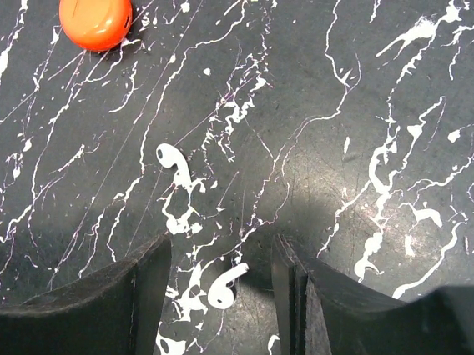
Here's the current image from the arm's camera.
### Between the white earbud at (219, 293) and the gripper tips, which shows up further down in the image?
the white earbud at (219, 293)

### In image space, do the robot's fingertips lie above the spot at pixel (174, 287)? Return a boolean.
true

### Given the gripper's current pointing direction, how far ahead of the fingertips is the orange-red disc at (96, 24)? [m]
0.145m

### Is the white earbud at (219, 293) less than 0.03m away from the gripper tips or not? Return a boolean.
false

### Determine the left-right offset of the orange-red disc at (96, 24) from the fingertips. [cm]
8.2cm left

